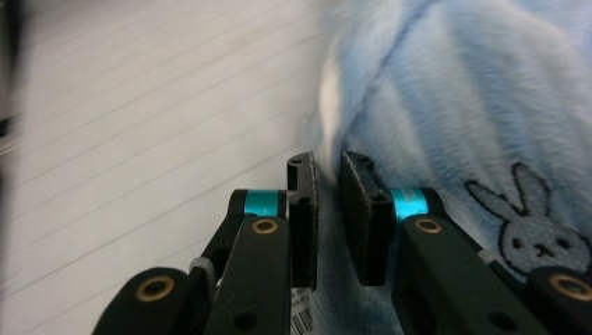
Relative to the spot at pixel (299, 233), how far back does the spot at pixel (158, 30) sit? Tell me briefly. I'd say 0.144 meters.
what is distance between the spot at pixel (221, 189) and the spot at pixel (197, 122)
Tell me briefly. Around 0.047 meters, point to point.
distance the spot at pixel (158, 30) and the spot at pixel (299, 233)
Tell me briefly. Looks like 0.212 meters.
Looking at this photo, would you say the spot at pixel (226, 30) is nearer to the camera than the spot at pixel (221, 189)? no
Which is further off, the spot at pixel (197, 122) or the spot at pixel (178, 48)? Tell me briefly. The spot at pixel (178, 48) is the more distant one.
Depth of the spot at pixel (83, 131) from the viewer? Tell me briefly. Close to 0.184 meters.
